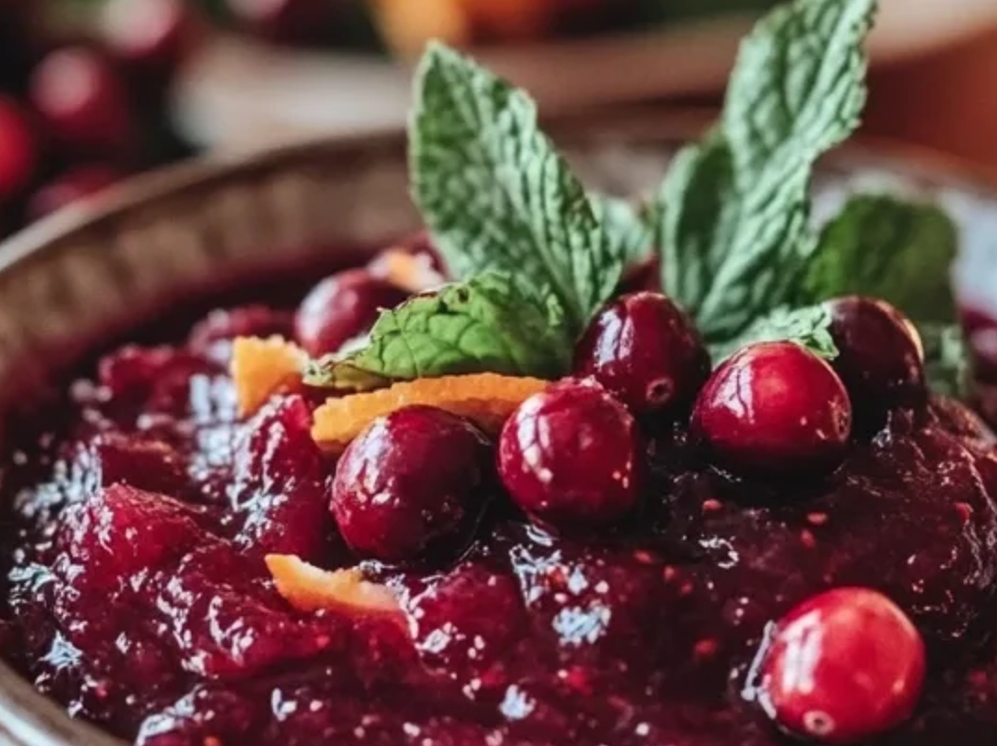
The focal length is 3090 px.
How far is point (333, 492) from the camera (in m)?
0.269
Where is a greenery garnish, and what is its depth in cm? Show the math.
Position in the image: (691, 218)
Endpoints: (314, 366), (936, 206)
Apparent size = √((936 - 314)² + (366 - 206)²) = 642 px
Physical size ≈ 6.1 cm
Distance from the camera = focal length · physical size / apparent size = 3090 · 6.1 / 642 = 29.4 cm
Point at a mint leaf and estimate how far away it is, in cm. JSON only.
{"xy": [763, 160], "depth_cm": 29.5}
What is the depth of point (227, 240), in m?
0.326
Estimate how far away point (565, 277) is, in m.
0.288
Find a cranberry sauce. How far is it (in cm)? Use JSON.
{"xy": [630, 592], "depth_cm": 25.7}
